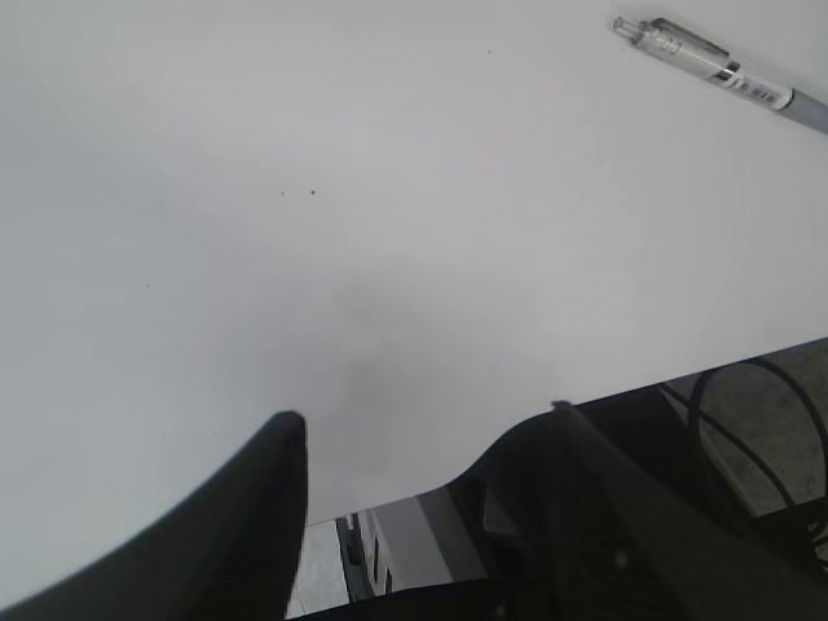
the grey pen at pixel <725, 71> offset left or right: Right by 5.5 in
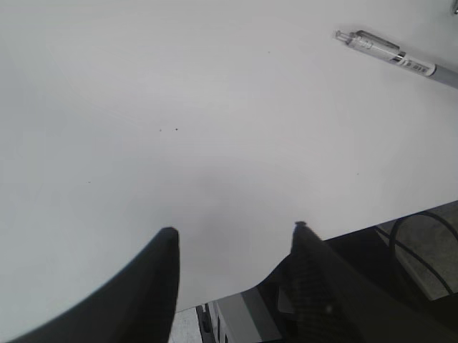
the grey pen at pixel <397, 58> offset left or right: Right by 5.5 in
